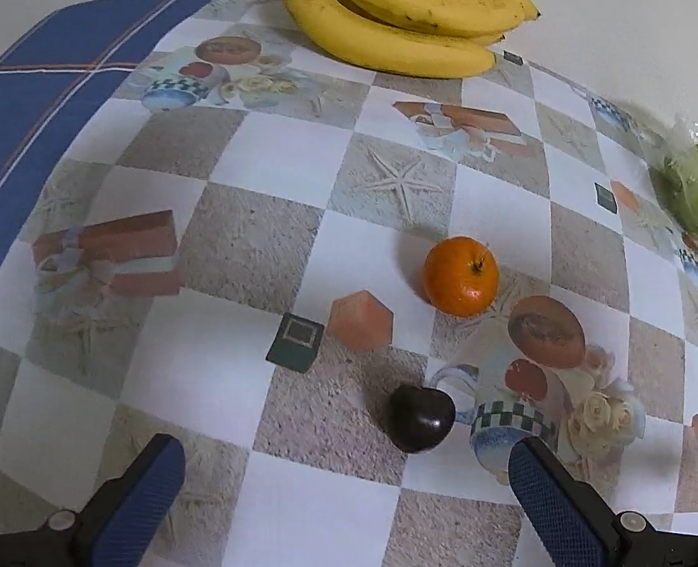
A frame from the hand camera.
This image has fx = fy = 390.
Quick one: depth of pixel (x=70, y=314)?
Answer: 16.2 cm.
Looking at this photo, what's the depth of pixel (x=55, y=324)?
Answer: 15.9 cm.
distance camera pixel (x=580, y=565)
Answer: 5.7 cm.
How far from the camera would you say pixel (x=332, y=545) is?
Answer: 13.8 cm.
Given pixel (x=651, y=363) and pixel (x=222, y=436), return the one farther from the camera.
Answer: Pixel (x=651, y=363).
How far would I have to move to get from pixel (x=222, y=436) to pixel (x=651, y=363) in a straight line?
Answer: 25.7 cm.
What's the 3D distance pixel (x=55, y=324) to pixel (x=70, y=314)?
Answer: 1.1 cm.
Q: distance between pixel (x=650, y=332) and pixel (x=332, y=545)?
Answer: 23.4 cm.
